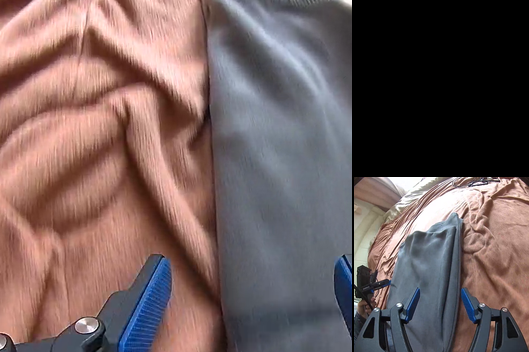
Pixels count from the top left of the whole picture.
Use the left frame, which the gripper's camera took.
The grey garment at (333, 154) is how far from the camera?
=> 14.5 centimeters.
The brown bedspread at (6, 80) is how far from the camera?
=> 11.6 centimeters.
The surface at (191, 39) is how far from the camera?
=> 16.0 centimeters.
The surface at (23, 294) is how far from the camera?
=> 9.9 centimeters.
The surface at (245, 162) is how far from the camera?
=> 13.3 centimeters.
